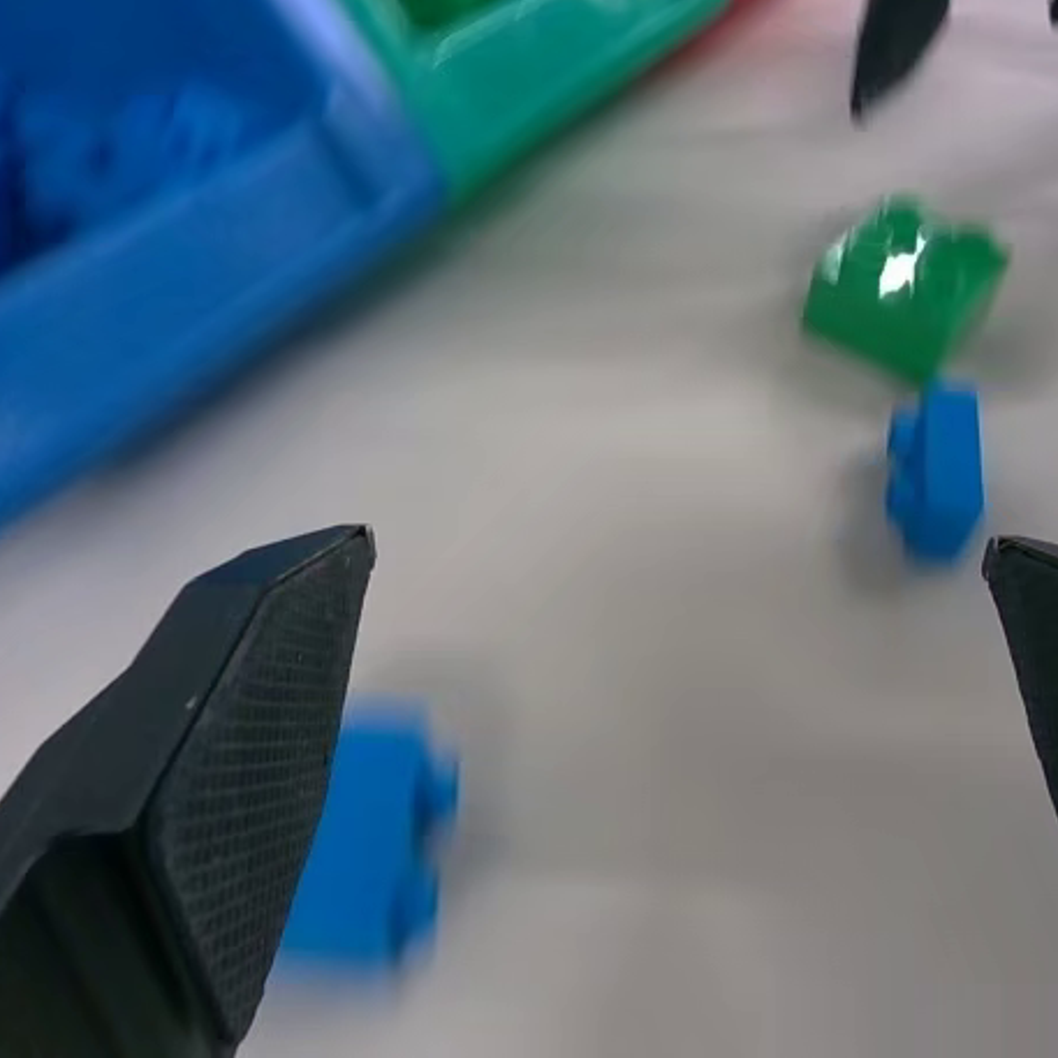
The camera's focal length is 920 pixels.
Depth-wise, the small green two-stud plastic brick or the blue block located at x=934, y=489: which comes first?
the blue block

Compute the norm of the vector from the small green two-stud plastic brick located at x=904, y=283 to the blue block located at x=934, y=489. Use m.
0.054 m

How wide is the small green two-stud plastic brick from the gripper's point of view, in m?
0.034 m

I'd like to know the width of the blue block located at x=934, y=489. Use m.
0.016 m

